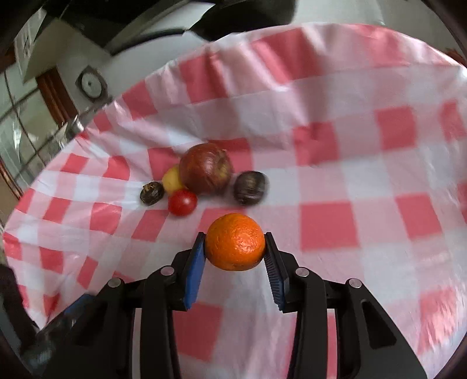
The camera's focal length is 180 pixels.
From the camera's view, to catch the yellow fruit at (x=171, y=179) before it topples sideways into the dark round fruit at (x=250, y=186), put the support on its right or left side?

Right.

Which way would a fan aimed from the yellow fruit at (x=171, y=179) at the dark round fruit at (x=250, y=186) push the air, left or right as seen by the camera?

Right.

